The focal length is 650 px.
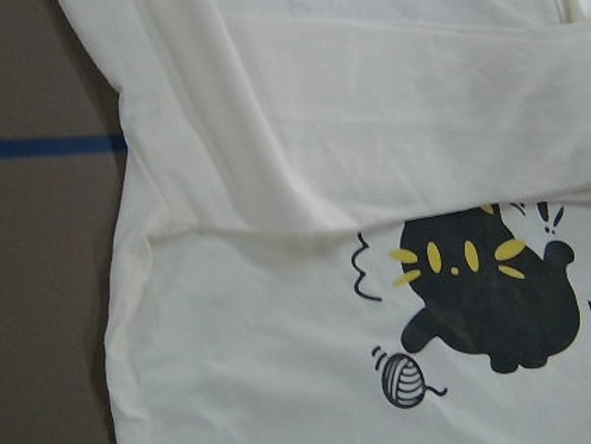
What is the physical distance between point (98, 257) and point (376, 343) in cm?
15.7

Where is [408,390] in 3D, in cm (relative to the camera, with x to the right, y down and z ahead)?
(6.2, 9.3, 36.6)

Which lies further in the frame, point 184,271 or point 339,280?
point 339,280

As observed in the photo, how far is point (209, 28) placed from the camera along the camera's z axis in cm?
37.3

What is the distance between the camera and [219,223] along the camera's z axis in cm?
33.8

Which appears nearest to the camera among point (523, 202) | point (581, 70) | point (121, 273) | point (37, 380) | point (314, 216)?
point (37, 380)

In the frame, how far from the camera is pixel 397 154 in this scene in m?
0.41

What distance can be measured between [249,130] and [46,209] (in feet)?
0.38

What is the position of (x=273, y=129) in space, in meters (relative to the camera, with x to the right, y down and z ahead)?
(-0.012, -0.053, 0.372)

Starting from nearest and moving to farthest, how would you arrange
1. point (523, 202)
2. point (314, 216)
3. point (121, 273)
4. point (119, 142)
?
point (121, 273)
point (119, 142)
point (314, 216)
point (523, 202)

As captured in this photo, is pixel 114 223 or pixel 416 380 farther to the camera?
pixel 416 380

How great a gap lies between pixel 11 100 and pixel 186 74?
0.299 feet

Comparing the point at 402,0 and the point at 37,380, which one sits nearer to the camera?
the point at 37,380

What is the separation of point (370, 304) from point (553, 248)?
16.1cm

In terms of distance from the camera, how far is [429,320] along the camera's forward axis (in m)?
0.39

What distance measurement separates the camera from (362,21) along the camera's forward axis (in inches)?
17.09

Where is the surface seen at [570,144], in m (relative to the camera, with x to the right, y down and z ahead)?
(0.203, -0.057, 0.486)

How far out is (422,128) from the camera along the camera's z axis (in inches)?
16.81

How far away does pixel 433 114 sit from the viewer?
43.6cm

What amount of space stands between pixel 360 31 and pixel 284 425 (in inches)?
10.00

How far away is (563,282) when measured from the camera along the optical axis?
0.45 meters

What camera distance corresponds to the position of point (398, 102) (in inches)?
16.72

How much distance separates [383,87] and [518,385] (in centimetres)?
20.4
